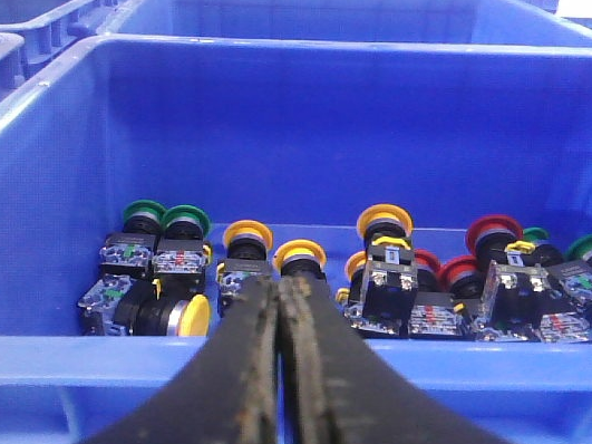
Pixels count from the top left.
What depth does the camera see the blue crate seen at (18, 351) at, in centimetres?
14.0 cm
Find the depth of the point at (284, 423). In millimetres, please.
119 mm
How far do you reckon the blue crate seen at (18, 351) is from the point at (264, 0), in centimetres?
59.0 cm
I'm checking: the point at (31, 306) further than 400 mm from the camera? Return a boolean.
false
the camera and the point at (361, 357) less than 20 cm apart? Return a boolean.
true
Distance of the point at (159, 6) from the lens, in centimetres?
58.8 cm
